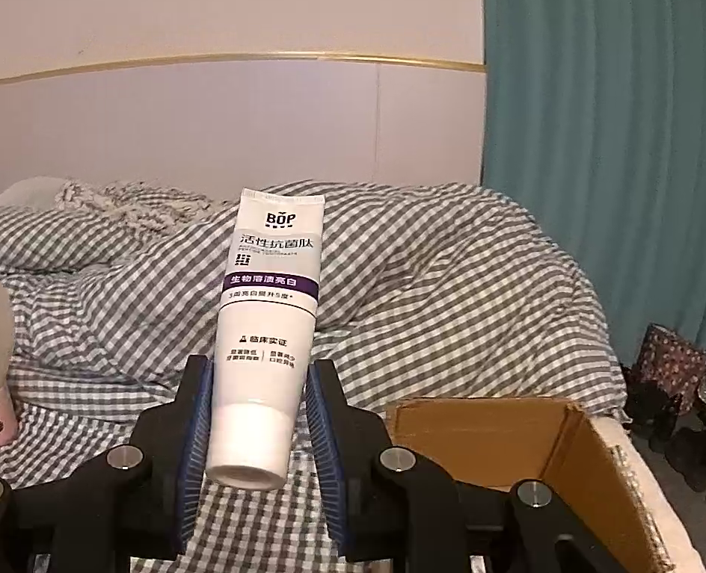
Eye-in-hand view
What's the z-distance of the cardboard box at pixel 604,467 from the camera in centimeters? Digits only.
39.3
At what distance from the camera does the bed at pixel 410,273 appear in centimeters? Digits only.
62.8
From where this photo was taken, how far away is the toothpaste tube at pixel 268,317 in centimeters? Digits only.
12.5
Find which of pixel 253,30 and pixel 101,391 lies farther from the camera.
pixel 253,30
